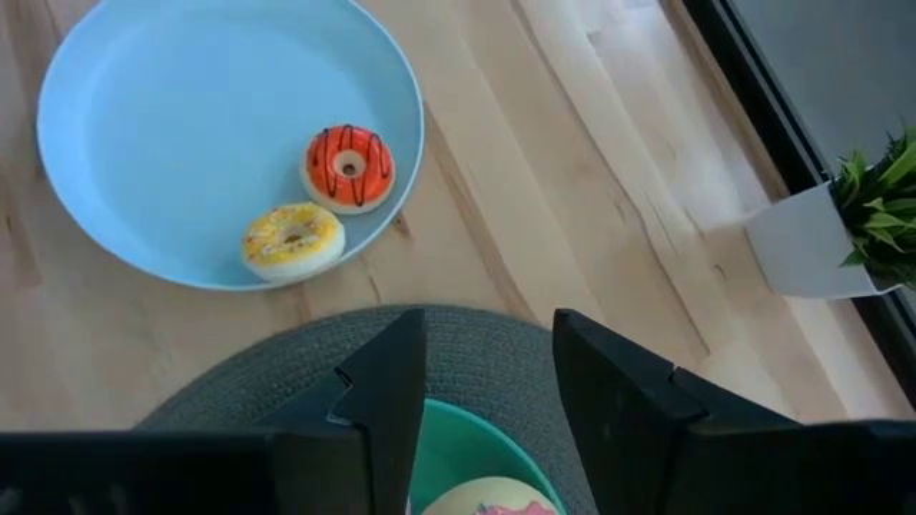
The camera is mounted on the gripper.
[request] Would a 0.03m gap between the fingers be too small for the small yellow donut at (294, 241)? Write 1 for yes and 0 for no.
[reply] 1
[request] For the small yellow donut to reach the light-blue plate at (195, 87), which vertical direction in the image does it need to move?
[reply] Up.
